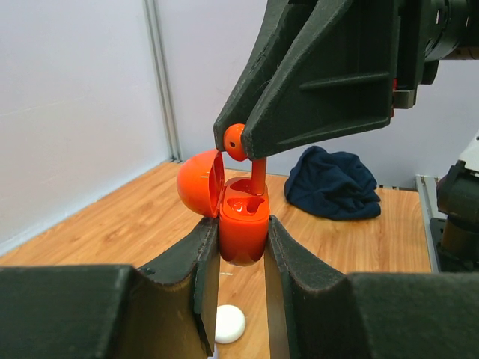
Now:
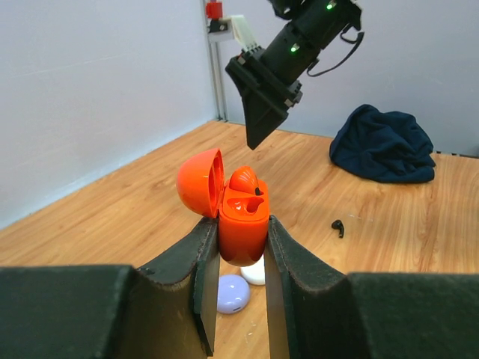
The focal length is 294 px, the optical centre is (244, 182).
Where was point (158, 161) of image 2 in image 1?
[110, 209]
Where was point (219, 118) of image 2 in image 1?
[173, 158]
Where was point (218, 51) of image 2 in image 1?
[170, 94]
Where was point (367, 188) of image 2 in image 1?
[323, 227]
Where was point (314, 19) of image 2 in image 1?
moved
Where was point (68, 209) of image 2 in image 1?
hidden
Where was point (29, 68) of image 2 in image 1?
out of view
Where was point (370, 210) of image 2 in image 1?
[327, 250]
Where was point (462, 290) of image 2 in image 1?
on the gripper
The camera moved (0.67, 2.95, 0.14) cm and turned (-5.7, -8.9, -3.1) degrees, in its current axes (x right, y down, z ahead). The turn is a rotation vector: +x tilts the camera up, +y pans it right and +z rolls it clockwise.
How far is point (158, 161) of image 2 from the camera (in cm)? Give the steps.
In image 1: (110, 209)
Lens distortion: small
Without the rotation = (110, 209) rotated by (5.7, 8.9, 3.1) degrees = (162, 173)
Shift in y = 173 − 161 = 12 px
Pixels from centre = 173 − 182 = -9 px
Depth = (focal length × move down − pixels from centre × move ahead) ÷ shift = (294 × 2.95 − (-9) × 0.14) ÷ 12 = (867.3 − (-1.26)) ÷ 12 = 868.56 ÷ 12 = 72.4 cm
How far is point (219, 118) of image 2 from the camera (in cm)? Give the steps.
In image 1: (173, 158)
Lens distortion: small
Without the rotation = (173, 158) rotated by (5.7, 8.9, 3.1) degrees = (221, 127)
Shift in y = 127 − 118 = 9 px, too small to triangulate
Depth ≈ 101.5 cm
